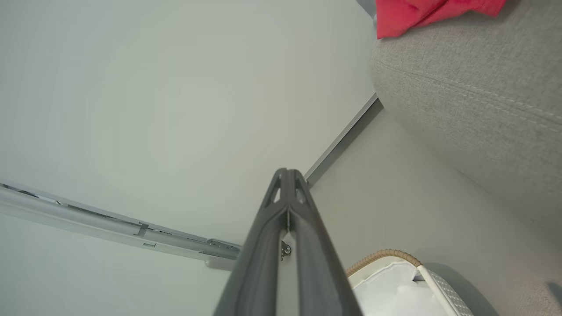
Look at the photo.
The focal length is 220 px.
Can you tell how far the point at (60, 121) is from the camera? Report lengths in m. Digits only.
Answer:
0.546
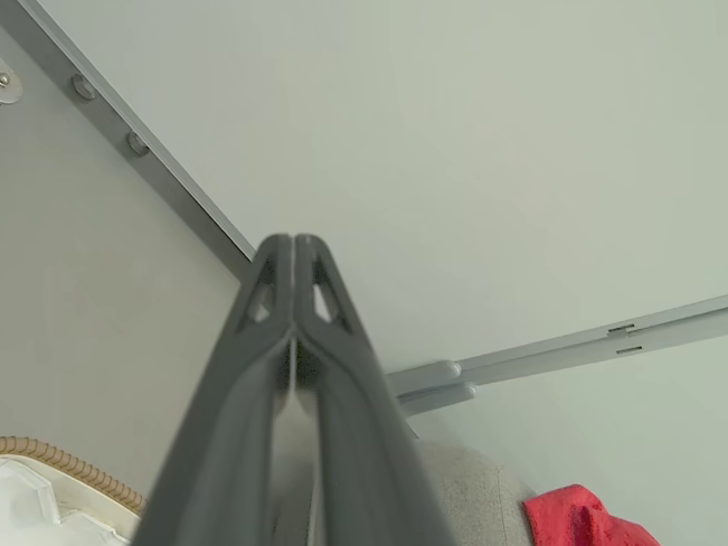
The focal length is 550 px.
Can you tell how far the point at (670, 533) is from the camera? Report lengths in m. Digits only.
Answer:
1.296
